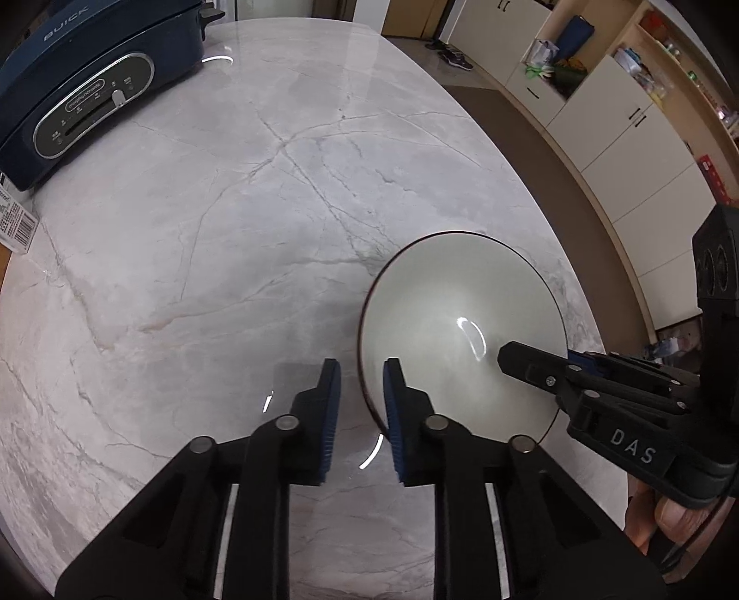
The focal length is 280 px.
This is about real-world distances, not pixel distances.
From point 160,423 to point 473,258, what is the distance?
22.3cm

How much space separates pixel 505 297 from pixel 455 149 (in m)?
0.170

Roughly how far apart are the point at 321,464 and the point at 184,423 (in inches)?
4.99

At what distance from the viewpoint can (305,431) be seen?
0.077 meters

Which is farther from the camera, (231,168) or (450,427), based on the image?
(231,168)

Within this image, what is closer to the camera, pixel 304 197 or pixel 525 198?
pixel 304 197

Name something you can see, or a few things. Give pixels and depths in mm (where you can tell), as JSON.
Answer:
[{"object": "marble table", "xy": [231, 208], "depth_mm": 186}, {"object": "dark blue electric cooker", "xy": [88, 93]}, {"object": "white bowl", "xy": [461, 314], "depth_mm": 171}]

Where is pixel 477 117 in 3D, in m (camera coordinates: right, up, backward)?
(0.808, 1.236, -1.568)

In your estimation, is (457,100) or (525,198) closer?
(525,198)

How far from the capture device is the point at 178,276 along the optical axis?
16.5 centimetres

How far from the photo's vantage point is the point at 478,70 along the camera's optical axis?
1.887m

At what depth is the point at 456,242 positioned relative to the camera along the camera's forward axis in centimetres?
15.5

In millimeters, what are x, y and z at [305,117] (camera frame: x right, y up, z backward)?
(-52, 168, -227)

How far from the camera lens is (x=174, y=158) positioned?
190 mm

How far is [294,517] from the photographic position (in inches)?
5.31

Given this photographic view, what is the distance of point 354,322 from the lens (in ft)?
0.589

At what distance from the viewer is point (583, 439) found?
10.9cm

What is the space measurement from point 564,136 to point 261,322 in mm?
2474
